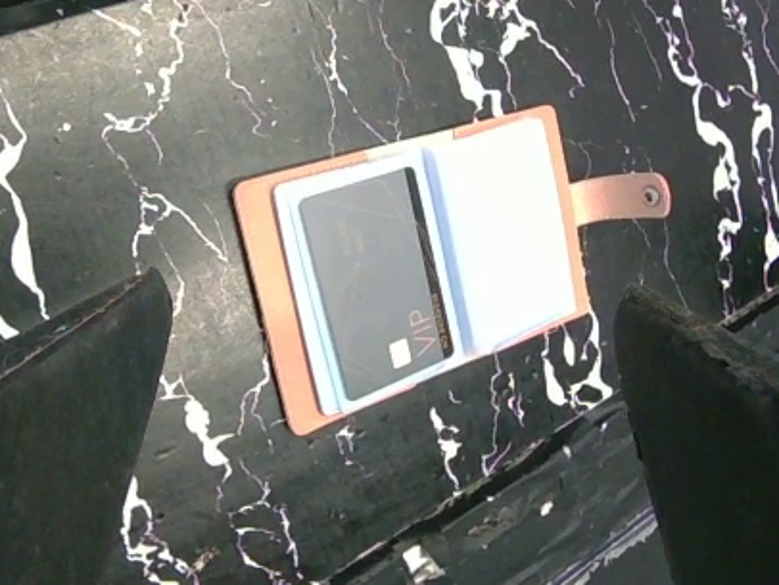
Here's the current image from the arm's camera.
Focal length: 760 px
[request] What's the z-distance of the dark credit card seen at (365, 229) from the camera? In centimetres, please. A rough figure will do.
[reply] 30
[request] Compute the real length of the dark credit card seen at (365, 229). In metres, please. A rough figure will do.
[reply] 0.08
